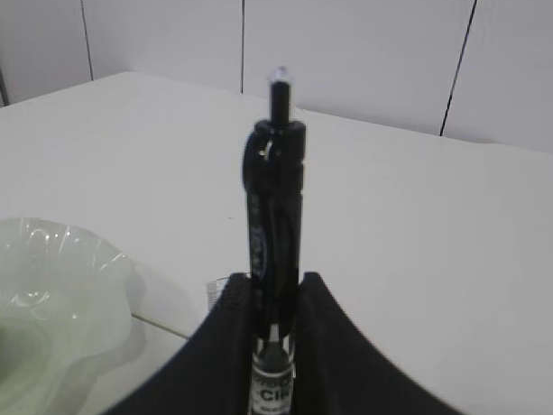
Work out whether pixel x=16, y=12 or pixel x=339, y=283 is the more distant one. pixel x=16, y=12
Which is the closer of the two, pixel x=226, y=379 or pixel x=86, y=183? pixel x=226, y=379
Please tell me the depth of pixel x=145, y=178 as seen from the camera. around 58.0cm
closer one? pixel x=502, y=21 / pixel x=165, y=383 pixel x=165, y=383
How far is pixel x=86, y=183 from pixel x=16, y=12? around 86.4cm
